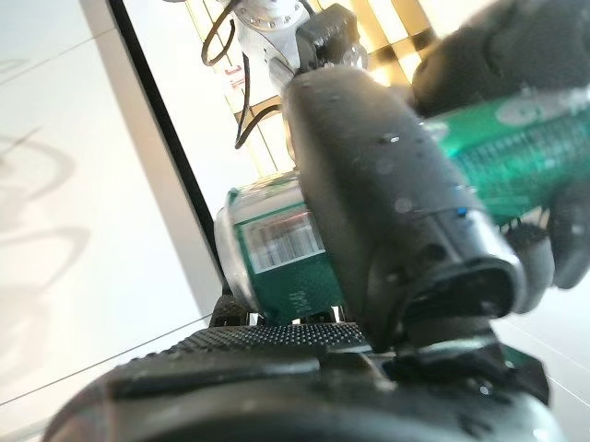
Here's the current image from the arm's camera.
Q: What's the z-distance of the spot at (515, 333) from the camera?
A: 36.3 centimetres.
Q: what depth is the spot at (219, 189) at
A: 38.0 centimetres.
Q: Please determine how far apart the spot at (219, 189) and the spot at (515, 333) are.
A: 43.2 centimetres.
